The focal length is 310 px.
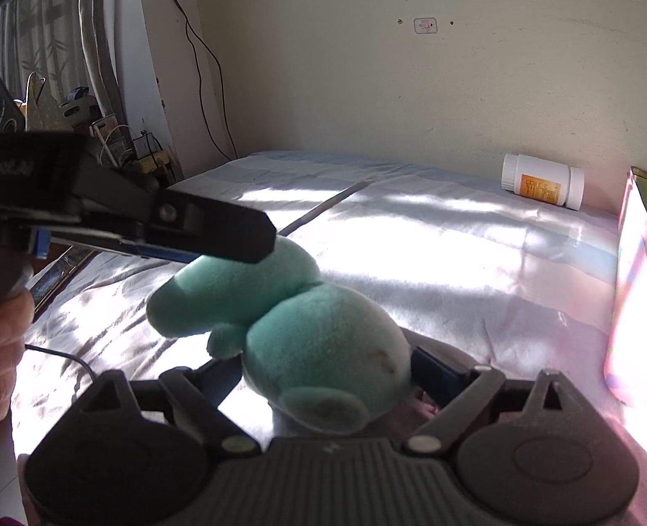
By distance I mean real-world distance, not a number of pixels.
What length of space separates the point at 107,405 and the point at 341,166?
0.459 m

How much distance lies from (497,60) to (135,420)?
0.445 metres

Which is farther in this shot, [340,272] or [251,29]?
[251,29]

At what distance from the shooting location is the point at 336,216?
0.314 m

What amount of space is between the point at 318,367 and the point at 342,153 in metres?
0.504

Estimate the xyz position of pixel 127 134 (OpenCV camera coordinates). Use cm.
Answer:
(-62.4, -41.5, 79.5)

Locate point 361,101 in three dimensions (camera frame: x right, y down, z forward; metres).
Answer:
(0.059, -0.261, 0.454)

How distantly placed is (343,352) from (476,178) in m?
0.372

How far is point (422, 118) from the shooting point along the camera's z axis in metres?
0.402

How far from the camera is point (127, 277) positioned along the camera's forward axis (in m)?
0.282

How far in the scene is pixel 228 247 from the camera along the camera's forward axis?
9.4 cm

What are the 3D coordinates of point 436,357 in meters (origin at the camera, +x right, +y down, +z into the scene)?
(0.039, 0.032, 0.099)

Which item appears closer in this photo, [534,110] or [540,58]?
[540,58]

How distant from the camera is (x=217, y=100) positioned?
0.688 metres

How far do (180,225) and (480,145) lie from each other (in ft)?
1.335

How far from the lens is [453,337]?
16.0cm

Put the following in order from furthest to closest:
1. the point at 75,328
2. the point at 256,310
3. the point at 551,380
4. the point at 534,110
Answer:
the point at 534,110, the point at 75,328, the point at 256,310, the point at 551,380

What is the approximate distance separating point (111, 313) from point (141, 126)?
2.573 feet

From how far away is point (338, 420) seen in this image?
89 millimetres

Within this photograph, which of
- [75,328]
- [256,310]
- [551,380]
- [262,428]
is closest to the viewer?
[551,380]

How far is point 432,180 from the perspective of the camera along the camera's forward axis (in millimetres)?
373

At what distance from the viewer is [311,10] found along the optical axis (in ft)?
1.314

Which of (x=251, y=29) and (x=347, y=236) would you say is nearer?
(x=347, y=236)
